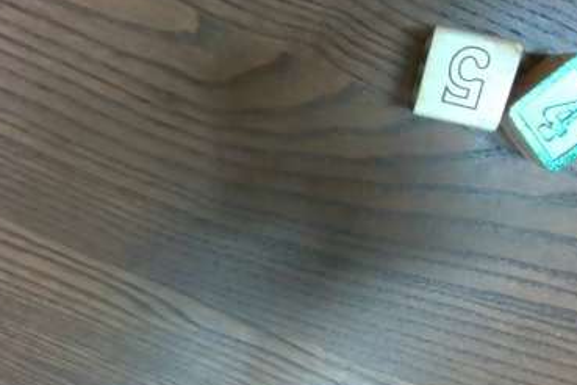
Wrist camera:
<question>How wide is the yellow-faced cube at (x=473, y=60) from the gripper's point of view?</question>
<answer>A gripper closing on the yellow-faced cube at (x=473, y=60) needs an opening of about 31 mm.</answer>
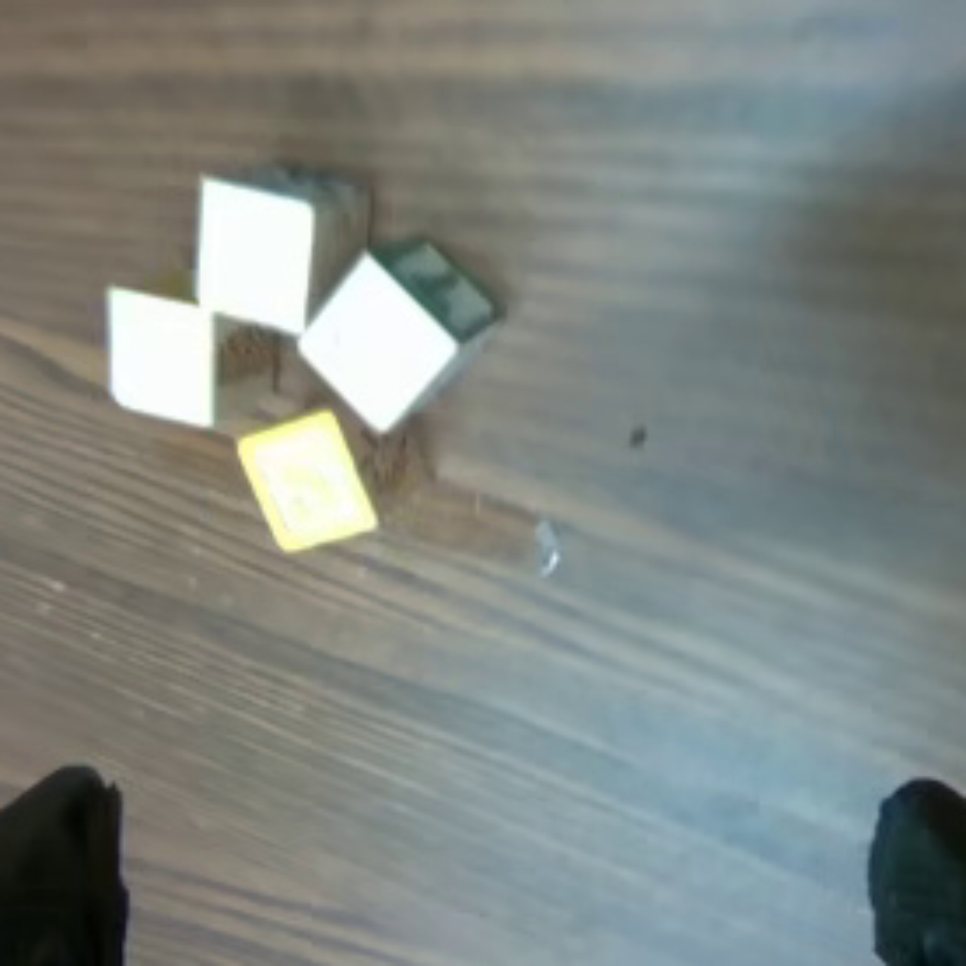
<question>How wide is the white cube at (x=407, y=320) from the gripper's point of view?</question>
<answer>A gripper closing on the white cube at (x=407, y=320) needs an opening of about 40 mm.</answer>
